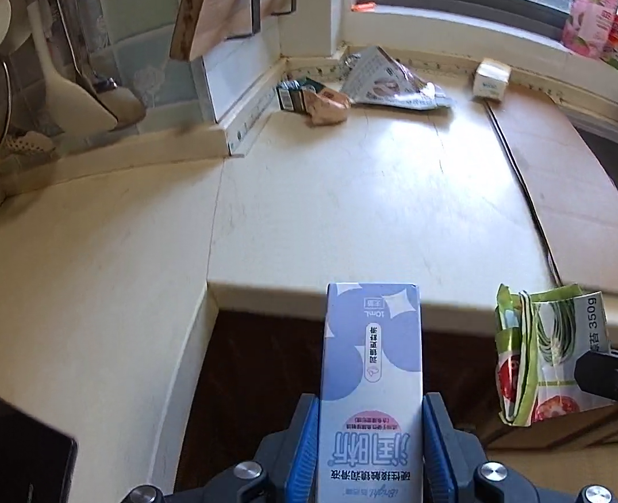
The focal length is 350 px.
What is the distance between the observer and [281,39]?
1.794 ft

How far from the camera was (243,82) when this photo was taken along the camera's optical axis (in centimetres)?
45.0

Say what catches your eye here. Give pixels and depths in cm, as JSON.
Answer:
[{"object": "purple box", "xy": [372, 387], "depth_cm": 11.1}, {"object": "worktop", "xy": [344, 225], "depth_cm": 31.9}]

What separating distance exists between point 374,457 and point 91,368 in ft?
0.848

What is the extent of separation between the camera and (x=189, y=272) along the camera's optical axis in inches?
11.84

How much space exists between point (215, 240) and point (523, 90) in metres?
0.619

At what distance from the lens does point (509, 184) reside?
1.152ft

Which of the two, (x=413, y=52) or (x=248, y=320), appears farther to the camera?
(x=413, y=52)

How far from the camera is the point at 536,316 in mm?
127

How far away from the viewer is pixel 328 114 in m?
0.430

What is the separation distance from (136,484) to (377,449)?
193 mm

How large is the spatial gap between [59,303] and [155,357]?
155 mm

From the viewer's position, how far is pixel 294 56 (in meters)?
0.570

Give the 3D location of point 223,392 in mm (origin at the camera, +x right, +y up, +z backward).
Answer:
(-103, -159, -381)

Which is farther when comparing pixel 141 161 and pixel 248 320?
pixel 141 161

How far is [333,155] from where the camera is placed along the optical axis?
398 mm

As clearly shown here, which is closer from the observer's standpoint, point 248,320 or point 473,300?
point 473,300

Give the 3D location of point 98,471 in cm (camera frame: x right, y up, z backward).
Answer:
(-16.5, -14.8, -19.1)
